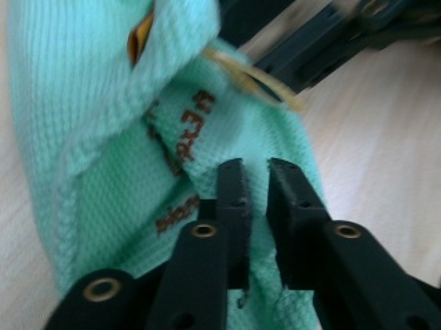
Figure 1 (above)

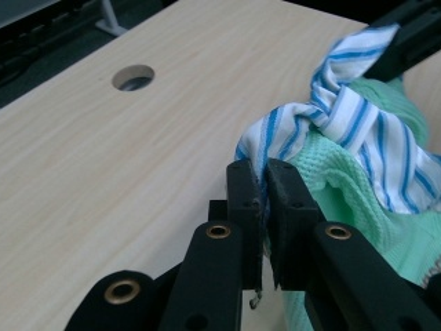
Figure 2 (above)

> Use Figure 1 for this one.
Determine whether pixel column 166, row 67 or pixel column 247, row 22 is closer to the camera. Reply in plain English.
That's pixel column 166, row 67.
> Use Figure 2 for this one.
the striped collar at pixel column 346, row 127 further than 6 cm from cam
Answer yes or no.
Yes
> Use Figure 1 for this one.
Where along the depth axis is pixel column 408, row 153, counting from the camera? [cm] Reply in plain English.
That's 14.8 cm.
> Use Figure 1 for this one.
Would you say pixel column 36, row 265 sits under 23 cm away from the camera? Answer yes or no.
Yes
